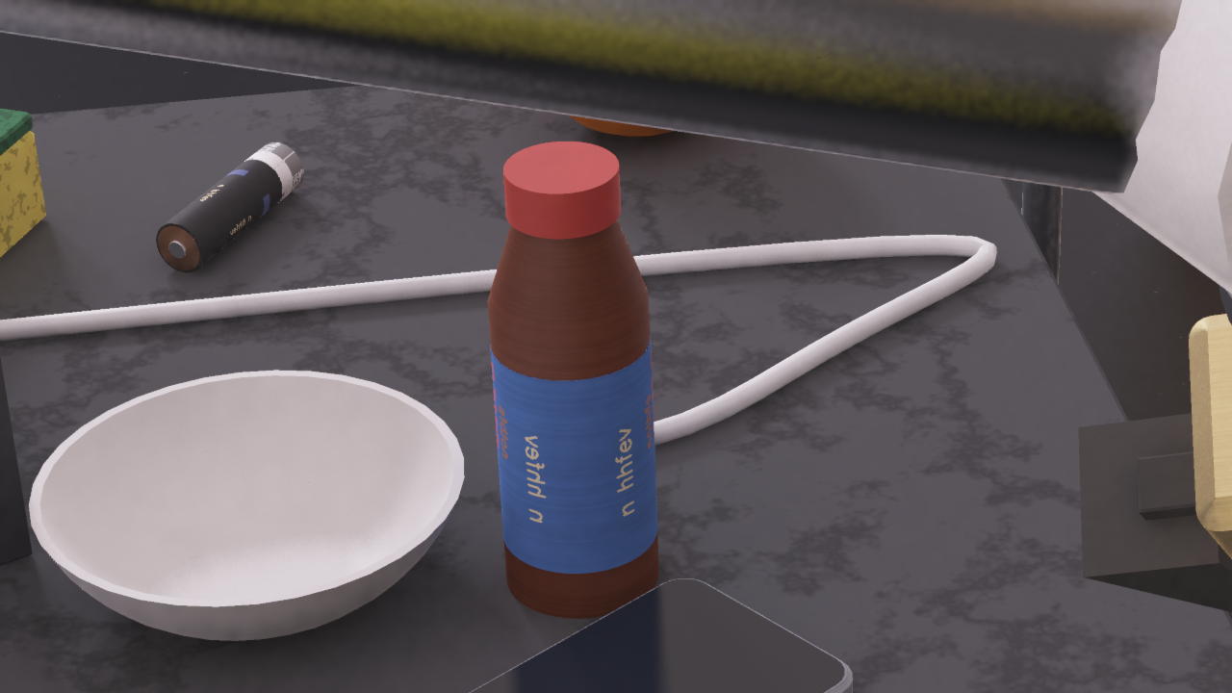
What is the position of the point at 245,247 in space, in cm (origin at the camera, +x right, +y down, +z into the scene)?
(-12.5, -3.3, 102.5)

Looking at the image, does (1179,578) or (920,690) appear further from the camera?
(920,690)

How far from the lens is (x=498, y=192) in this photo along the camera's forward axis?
41.49 inches

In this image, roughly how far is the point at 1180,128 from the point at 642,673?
1.361 ft

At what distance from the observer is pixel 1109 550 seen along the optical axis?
604 millimetres

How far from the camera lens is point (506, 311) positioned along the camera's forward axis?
0.79 m

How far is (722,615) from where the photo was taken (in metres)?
0.82

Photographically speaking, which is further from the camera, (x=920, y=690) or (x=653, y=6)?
(x=920, y=690)

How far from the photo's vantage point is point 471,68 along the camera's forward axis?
39.7cm

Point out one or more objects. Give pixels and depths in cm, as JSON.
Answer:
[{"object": "bowl", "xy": [248, 501], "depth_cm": 88.1}]

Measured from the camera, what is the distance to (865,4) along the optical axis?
0.40 m

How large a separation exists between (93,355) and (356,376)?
0.285 feet

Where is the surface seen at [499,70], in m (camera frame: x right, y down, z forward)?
(-0.015, -0.036, 0.397)

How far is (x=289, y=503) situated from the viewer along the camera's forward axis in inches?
34.64

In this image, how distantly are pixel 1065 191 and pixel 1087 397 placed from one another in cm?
196.6

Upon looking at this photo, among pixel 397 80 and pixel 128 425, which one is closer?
pixel 397 80

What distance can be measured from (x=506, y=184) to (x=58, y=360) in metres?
0.24

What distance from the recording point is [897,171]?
1.05 meters
